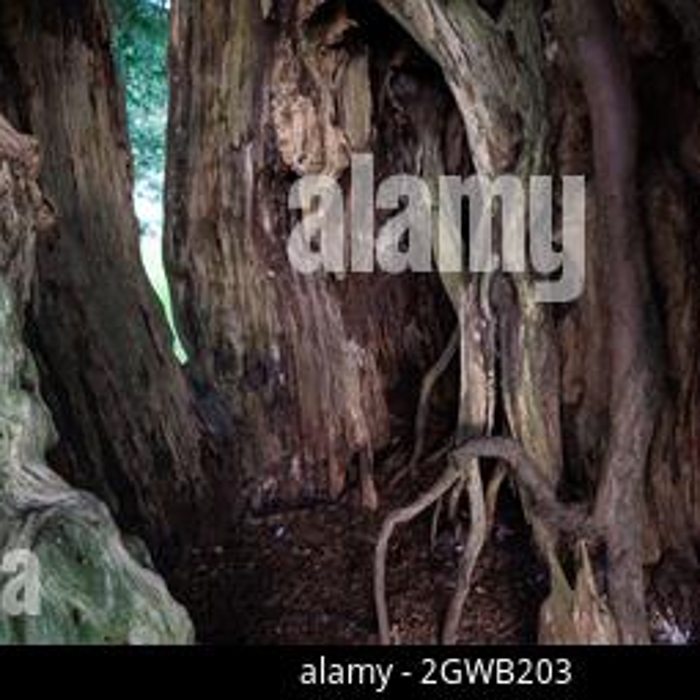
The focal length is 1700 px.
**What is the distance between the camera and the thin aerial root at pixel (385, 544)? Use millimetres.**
2751 mm

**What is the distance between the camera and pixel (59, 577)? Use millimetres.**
2202 mm

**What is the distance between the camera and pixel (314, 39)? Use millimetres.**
2905 mm

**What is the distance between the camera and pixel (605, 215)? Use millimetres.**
2732 mm

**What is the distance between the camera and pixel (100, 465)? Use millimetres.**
2870 mm

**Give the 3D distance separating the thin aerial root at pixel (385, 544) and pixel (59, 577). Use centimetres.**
68.5 cm

